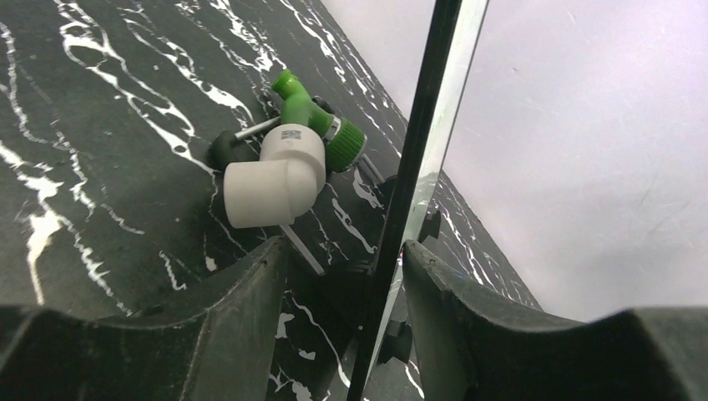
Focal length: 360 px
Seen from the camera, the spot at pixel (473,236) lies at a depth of 484 millimeters.
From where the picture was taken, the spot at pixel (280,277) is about 134 millimeters away.
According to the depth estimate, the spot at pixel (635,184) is 489 millimeters from the camera.
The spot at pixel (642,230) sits 509 millimeters from the camera.
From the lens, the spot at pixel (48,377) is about 35 millimeters away.
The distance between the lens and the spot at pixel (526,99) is 502 millimeters.
